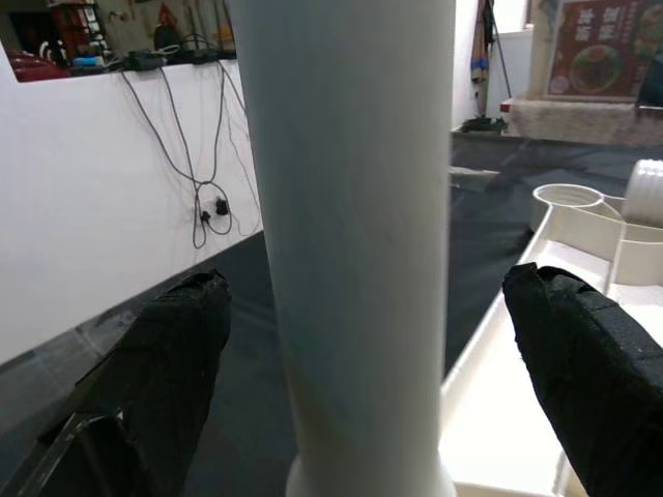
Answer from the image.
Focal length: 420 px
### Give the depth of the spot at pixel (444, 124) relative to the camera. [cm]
6.9cm

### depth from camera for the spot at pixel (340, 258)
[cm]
7.2cm

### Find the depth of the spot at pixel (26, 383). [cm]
27.0cm

